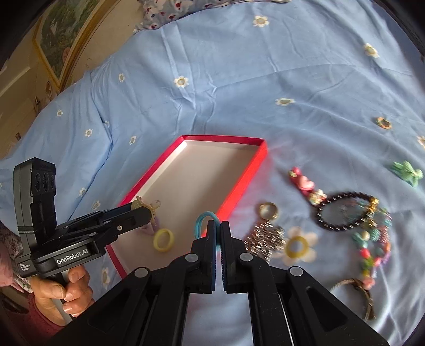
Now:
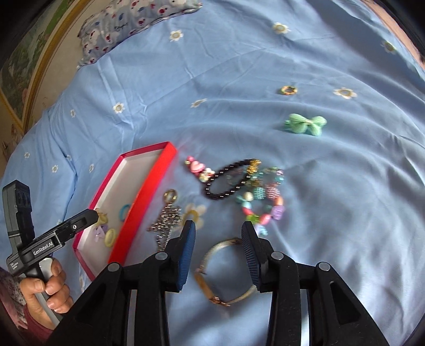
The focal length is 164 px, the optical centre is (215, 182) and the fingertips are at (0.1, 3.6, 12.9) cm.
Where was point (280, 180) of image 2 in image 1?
[389, 225]
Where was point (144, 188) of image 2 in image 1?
[234, 191]
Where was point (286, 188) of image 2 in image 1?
[391, 233]
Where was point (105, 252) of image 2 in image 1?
[151, 256]
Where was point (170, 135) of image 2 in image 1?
[257, 130]
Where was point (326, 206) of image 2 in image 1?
[412, 256]
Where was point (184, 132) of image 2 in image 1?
[280, 134]
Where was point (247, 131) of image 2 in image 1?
[361, 160]
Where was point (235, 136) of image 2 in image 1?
[349, 161]
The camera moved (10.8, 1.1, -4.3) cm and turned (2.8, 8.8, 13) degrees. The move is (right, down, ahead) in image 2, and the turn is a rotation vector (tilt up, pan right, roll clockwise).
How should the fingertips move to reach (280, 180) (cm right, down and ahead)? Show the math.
In image 1: (389, 225)
Lens distortion: too large to triangulate
Depth ≈ 16.3 cm
Right of the camera ≈ 6.9 cm
Down from the camera ≈ -0.2 cm
From the fingertips = (right, down, depth) - fingertips = (6.9, -0.2, 16.3) - (0.1, 3.6, 12.9) = (6.8, -3.8, 3.4) cm
Between the fingers? no
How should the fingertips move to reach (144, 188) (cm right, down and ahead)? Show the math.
In image 1: (234, 191)
Lens distortion: too large to triangulate
Depth ≈ 24.3 cm
Right of the camera ≈ -11.4 cm
Down from the camera ≈ 0.9 cm
From the fingertips = (right, down, depth) - fingertips = (-11.4, 0.9, 24.3) - (0.1, 3.6, 12.9) = (-11.5, -2.7, 11.4) cm
Between the fingers? no
